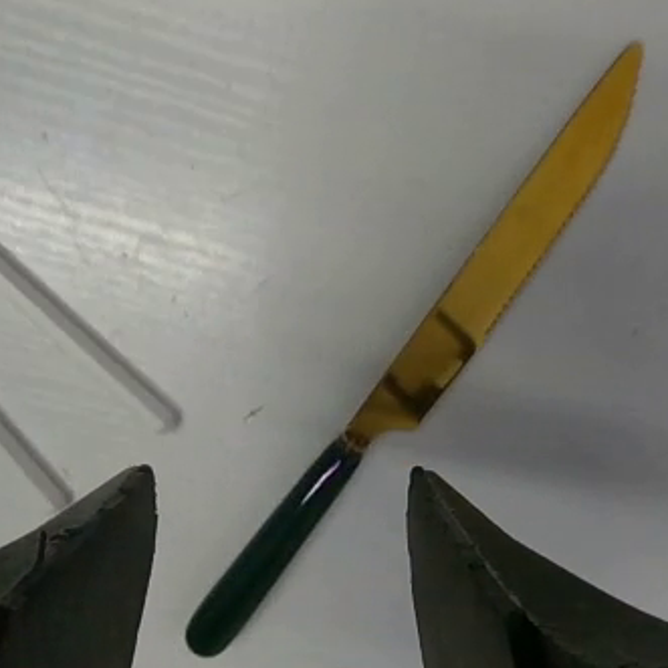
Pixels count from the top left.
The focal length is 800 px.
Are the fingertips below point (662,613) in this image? No
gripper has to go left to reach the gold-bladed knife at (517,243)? No
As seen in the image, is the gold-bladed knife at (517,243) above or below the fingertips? Above
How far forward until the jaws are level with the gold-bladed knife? 0.068 m
